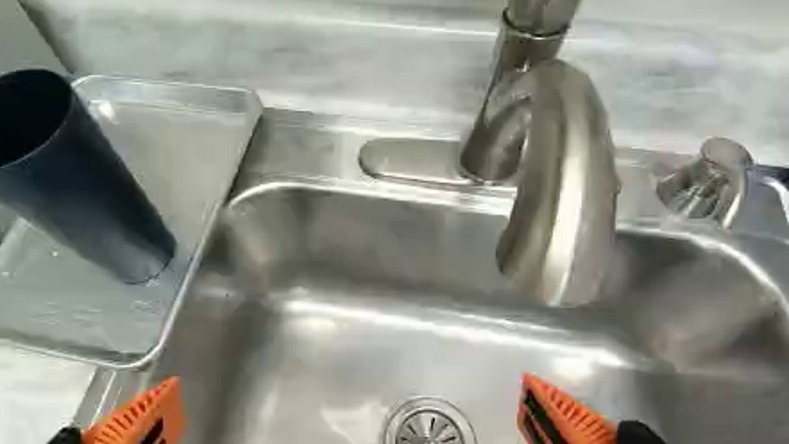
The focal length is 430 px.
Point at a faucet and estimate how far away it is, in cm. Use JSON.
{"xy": [539, 133], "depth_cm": 20.5}
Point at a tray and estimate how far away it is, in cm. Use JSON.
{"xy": [15, 289], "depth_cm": 40.7}
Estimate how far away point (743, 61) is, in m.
0.374
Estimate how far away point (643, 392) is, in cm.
51.2
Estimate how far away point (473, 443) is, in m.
0.529
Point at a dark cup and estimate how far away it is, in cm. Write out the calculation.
Position in the image: (22, 136)
Endpoints: (34, 223), (99, 129)
Apparent size = √((99 − 34)² + (223 − 129)²) = 114 px
Physical size ≈ 8.0 cm
Distance = focal length × physical size ÷ apparent size = 430 × 8.0 ÷ 114 = 30.2 cm
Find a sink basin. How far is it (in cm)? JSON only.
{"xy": [353, 344], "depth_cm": 58.1}
